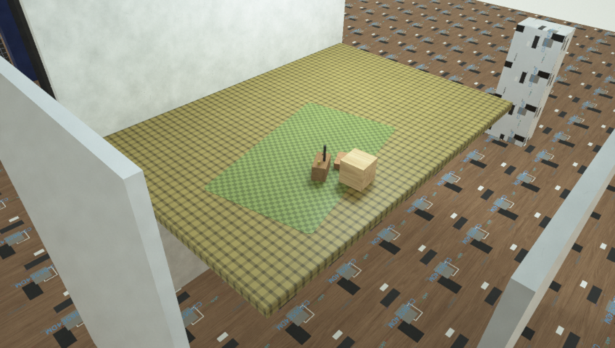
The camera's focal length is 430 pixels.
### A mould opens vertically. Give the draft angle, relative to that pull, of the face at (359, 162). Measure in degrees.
Approximately 90 deg.

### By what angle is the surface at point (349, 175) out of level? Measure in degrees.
Approximately 90 deg.

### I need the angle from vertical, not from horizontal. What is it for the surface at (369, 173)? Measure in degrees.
Approximately 0 deg.

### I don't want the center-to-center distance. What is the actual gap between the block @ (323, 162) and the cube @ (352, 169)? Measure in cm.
Approximately 3.0 centimetres.

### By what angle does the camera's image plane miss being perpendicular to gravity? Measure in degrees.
Approximately 52 deg.

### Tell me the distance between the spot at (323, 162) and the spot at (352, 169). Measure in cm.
Approximately 8.0 centimetres.

